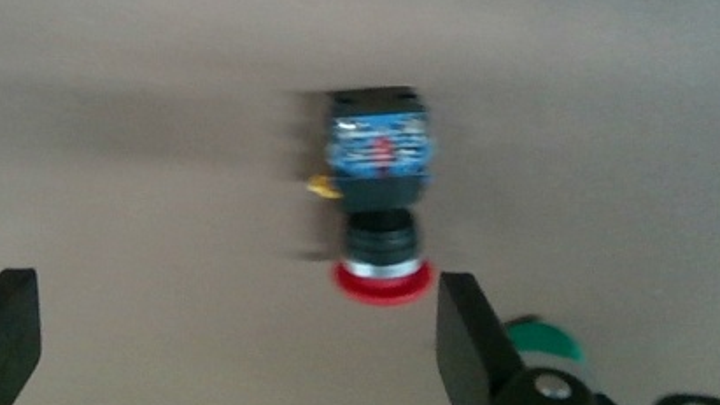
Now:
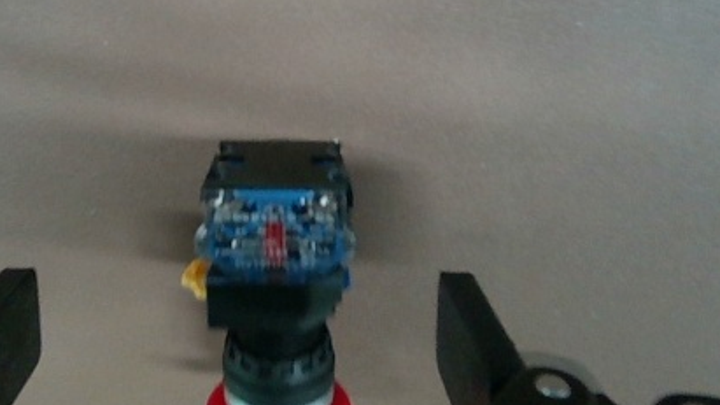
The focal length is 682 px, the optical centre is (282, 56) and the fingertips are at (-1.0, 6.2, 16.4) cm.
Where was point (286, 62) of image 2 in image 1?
[371, 32]
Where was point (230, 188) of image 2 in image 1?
[347, 116]
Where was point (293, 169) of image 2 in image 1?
[387, 102]
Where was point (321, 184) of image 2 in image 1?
[409, 110]
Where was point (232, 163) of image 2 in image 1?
[345, 103]
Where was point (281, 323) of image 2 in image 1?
[386, 205]
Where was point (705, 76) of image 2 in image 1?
[651, 23]
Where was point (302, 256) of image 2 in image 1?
[400, 158]
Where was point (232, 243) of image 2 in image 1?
[352, 152]
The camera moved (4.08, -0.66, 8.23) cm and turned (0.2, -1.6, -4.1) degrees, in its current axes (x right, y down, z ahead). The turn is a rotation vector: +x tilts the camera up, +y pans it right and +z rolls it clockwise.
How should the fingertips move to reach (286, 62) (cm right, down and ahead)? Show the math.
In image 1: (371, 32)
Lens distortion: small
Corrected for the turn = (371, 32) rotated by (-0.2, 1.6, 4.1) degrees = (392, 41)
Disparity in x = 392 - 286 = 106 px
Pixels from centre = 392 - 282 = 110 px
Depth = (focal length · move right - pixels from centre · move ahead) / disparity = (682 · 4.08 - 110 · 8.23) / 106 = (2782.56 - 905.3) / 106 = 1877.26 / 106 = 17.7 cm
Right of the camera = (x - centre x) · depth / focal length = (286 - 282) · 17.7 / 682 = 0.1 cm
Down from the camera = (y - centre y) · depth / focal length = (62 - 56) · 17.7 / 682 = 0.2 cm
From the fingertips = (right, down, depth) - fingertips = (0.1, 0.2, 17.7) - (-1.0, 6.2, 16.4) = (1.1, -6.0, 1.3) cm
Between the fingers? no
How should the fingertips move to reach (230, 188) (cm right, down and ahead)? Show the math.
In image 1: (347, 116)
Lens distortion: small
Corrected for the turn = (347, 116) rotated by (-0.2, 1.6, 4.1) degrees = (362, 124)
Disparity in x = 362 - 230 = 132 px
Pixels from centre = 362 - 282 = 80 px
Depth = (focal length · move right - pixels from centre · move ahead) / disparity = (682 · 4.08 - 80 · 8.23) / 132 = (2782.56 - 658.4) / 132 = 2124.16 / 132 = 16.1 cm
Right of the camera = (x - centre x) · depth / focal length = (230 - 282) · 16.1 / 682 = -1.2 cm
Down from the camera = (y - centre y) · depth / focal length = (188 - 56) · 16.1 / 682 = 3.1 cm
From the fingertips = (right, down, depth) - fingertips = (-1.2, 3.1, 16.1) - (-1.0, 6.2, 16.4) = (-0.2, -3.1, -0.3) cm
Between the fingers? no
